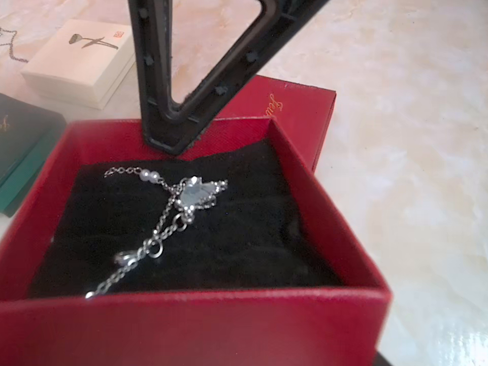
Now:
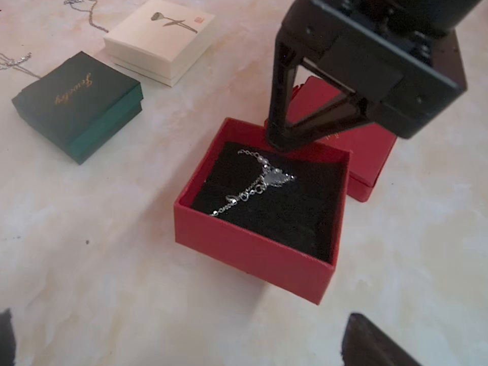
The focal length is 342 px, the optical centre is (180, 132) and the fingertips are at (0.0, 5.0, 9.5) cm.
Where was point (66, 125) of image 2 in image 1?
out of view
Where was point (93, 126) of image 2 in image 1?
[16, 172]
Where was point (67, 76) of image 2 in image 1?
out of view
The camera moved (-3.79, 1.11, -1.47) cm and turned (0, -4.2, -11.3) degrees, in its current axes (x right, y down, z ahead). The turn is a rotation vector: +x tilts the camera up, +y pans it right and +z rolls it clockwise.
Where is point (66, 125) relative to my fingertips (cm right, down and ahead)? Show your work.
Match in image 1: out of view, so can't triangulate
Depth: about 28.2 cm
Right of the camera = (x - centre x) * depth / focal length = (66 - 180) * 28.2 / 342 = -9.4 cm
Down from the camera = (y - centre y) * depth / focal length = (125 - 132) * 28.2 / 342 = -0.6 cm
Offset = (right, down, depth) - fingertips = (-9.4, -0.6, 28.2) - (0.0, 5.0, 9.5) = (-9.4, -5.6, 18.7) cm
Would closing now pinch that exact spot? no
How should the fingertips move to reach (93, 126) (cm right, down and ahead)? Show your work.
Match in image 1: (16, 172)
Lens distortion: small
With the camera's turn undone = (16, 172) rotated by (0, 4.2, 11.3) degrees = (41, 141)
Shift in x = 41 - 93 = -52 px
Pixels from centre = 41 - 180 = -139 px
Depth = (focal length * move right - pixels from centre * move ahead) / shift = (342 * (-3.79) - (-139) * (-1.47)) / (-52) = (-1296.18 - 204.33) / (-52) = -1500.51 / (-52) = 28.9 cm
Right of the camera = (x - centre x) * depth / focal length = (93 - 180) * 28.9 / 342 = -7.4 cm
Down from the camera = (y - centre y) * depth / focal length = (126 - 132) * 28.9 / 342 = -0.5 cm
Offset = (right, down, depth) - fingertips = (-7.4, -0.5, 28.9) - (0.0, 5.0, 9.5) = (-7.4, -5.5, 19.4) cm
Would closing now pinch that exact spot? no
